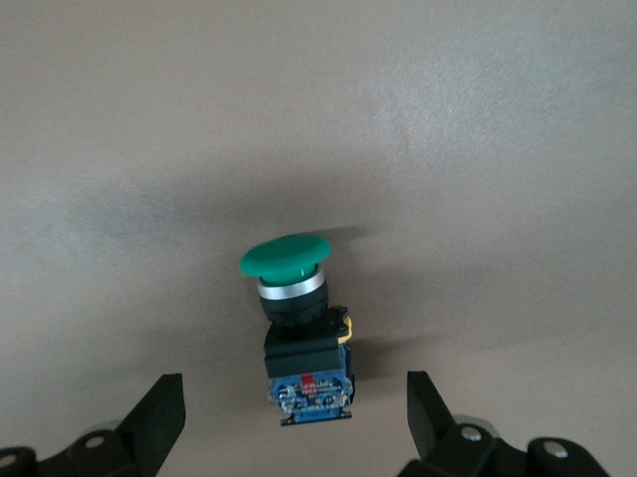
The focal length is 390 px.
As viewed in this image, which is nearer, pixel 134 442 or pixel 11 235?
pixel 134 442

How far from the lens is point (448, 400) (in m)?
0.186

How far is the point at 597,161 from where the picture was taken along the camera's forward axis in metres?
0.159

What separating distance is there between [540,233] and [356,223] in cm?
8.0

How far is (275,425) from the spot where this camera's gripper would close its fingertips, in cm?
4.9

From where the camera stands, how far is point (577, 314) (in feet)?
0.568

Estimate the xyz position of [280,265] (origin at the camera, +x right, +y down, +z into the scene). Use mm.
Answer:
(-16, 10, 151)

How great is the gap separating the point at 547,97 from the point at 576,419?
15.1cm

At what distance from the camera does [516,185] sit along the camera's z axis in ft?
0.537

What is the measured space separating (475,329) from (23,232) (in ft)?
0.719

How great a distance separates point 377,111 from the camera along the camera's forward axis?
161 millimetres

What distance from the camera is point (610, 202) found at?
0.532 feet

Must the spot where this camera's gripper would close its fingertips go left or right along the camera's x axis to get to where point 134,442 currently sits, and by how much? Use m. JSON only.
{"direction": "left", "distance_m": 0.044}

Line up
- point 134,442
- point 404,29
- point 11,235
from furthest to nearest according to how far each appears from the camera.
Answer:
1. point 11,235
2. point 404,29
3. point 134,442

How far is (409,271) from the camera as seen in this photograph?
0.174 meters

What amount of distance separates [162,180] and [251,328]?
0.080 metres

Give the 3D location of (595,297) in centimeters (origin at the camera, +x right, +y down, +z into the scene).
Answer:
(12.3, 2.6, 17.1)

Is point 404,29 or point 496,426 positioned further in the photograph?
point 496,426

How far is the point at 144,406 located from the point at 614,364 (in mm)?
200

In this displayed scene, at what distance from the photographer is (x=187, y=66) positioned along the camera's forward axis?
0.163 meters

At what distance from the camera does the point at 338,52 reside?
6.20 inches

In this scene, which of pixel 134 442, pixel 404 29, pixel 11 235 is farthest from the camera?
pixel 11 235

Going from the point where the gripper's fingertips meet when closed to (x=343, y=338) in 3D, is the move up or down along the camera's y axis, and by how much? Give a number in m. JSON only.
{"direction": "up", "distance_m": 0.020}

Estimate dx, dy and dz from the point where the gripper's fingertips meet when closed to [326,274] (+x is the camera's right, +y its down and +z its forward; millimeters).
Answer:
(14, -44, 14)

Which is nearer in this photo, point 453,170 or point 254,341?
point 453,170

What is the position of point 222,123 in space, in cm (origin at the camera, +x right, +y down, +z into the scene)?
(-4.3, -5.1, 16.7)
